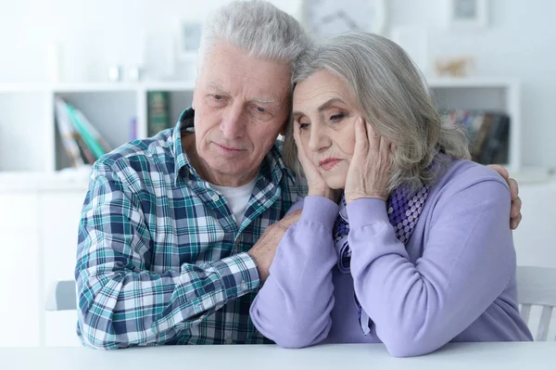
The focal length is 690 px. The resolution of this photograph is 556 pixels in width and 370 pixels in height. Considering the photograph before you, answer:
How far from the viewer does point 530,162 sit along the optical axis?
3576 millimetres

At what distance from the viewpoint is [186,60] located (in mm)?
3492

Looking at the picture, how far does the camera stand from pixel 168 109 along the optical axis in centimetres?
335

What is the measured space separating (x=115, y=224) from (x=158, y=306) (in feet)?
0.68

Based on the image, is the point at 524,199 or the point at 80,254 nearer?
the point at 80,254

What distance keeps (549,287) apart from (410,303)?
1.93 ft

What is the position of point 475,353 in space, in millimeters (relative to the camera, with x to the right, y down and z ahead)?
(340, 290, 1183)

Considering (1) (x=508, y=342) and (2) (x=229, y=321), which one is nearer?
(1) (x=508, y=342)

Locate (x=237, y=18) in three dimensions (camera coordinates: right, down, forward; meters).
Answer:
(-0.09, -0.38, 1.58)

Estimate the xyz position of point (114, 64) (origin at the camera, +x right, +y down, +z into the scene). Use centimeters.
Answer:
(-81, -60, 340)

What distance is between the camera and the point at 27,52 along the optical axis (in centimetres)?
347

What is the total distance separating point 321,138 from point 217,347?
1.66ft

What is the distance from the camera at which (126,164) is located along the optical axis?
154cm

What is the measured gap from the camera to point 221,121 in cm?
160

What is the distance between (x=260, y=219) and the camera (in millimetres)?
1705

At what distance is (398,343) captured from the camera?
1181 mm

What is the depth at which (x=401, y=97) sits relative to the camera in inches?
56.5

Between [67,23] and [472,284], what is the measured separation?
9.30ft

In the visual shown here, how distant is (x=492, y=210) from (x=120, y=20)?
2.65 meters

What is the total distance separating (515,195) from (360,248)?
408 millimetres

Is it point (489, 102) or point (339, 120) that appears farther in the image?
point (489, 102)

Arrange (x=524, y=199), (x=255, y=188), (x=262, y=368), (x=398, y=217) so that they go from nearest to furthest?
(x=262, y=368) < (x=398, y=217) < (x=255, y=188) < (x=524, y=199)

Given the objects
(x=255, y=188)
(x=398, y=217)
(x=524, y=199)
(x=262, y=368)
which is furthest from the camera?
(x=524, y=199)
